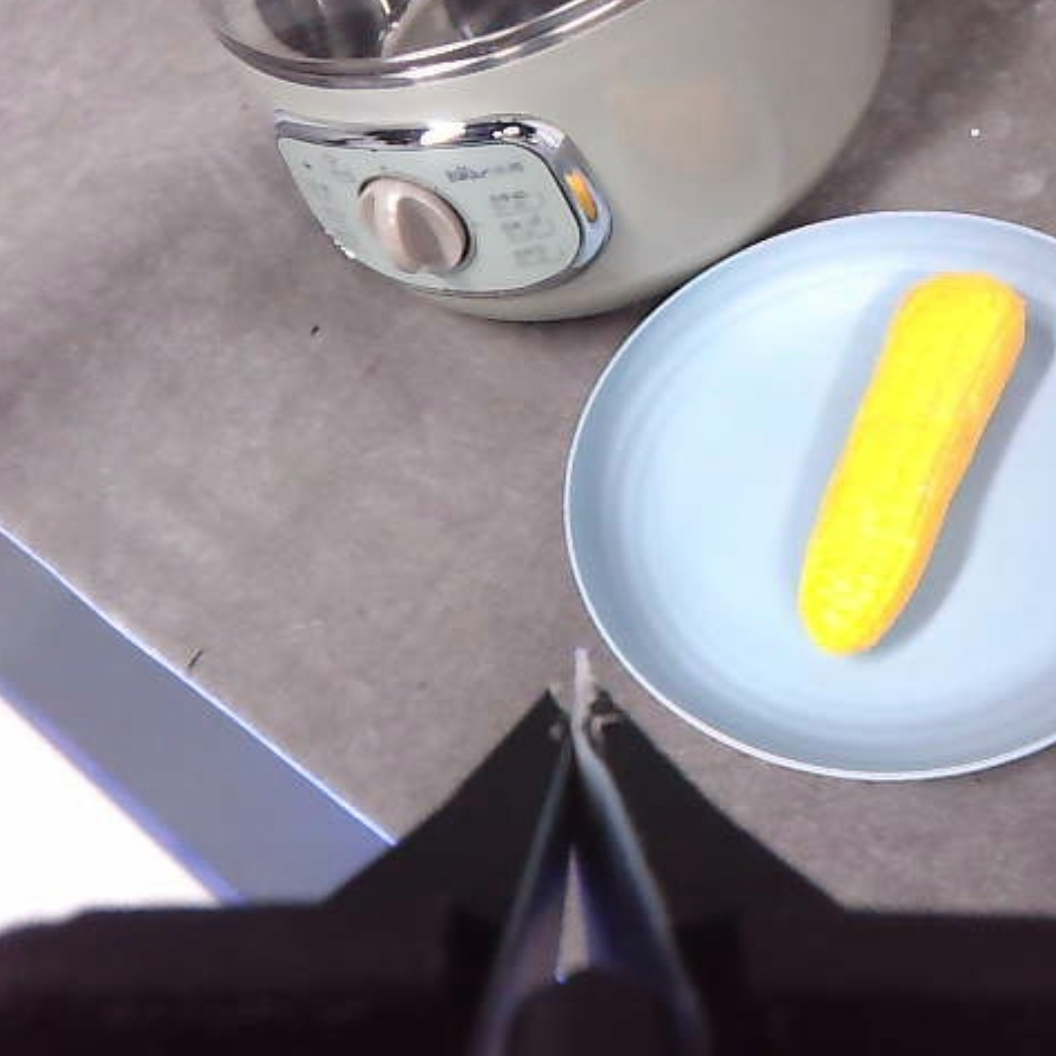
1. Can you estimate how wide the corn actually is?
About 35 mm
2. Check the length of the corn.
About 130 mm
3. Checking: how far is the corn from my camera right now?
About 313 mm
